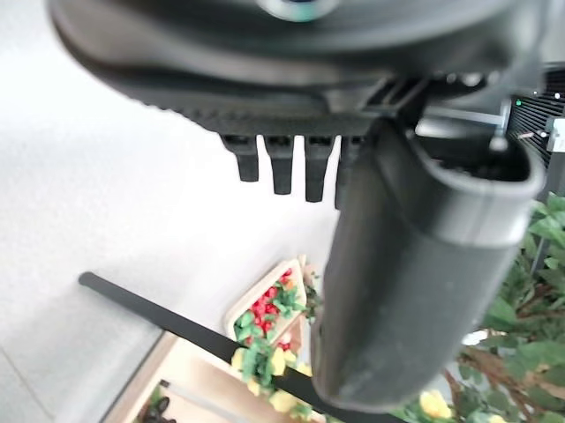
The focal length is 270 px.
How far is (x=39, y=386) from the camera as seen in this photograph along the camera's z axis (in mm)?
553

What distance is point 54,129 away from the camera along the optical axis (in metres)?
0.531

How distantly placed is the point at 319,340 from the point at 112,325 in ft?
2.589

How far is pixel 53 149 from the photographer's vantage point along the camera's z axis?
53.4 centimetres

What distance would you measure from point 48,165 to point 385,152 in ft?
2.328

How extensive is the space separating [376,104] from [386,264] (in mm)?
36

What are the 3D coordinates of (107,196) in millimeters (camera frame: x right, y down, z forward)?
(-450, -58, 630)

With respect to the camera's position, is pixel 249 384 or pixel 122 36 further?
pixel 249 384

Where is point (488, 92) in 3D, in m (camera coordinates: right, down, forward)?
(0.038, -0.025, 0.053)

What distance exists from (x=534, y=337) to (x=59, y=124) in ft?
4.810

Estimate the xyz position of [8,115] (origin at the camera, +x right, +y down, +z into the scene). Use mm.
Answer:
(-524, -191, 469)

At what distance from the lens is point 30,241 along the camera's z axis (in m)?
0.521

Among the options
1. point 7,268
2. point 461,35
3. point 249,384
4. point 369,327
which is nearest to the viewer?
point 461,35

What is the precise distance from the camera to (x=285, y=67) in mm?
49

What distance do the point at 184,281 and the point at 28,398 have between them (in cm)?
41.3

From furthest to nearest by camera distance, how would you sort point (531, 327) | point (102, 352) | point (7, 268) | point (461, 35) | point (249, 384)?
point (531, 327), point (102, 352), point (7, 268), point (249, 384), point (461, 35)

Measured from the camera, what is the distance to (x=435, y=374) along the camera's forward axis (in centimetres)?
6.7

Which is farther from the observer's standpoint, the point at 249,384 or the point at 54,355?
the point at 54,355

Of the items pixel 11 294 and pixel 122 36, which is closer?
pixel 122 36

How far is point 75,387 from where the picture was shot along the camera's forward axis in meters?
0.615

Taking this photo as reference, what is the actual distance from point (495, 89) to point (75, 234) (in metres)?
0.752

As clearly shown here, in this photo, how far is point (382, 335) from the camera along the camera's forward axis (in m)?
0.063

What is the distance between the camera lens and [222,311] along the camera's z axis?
100.8cm
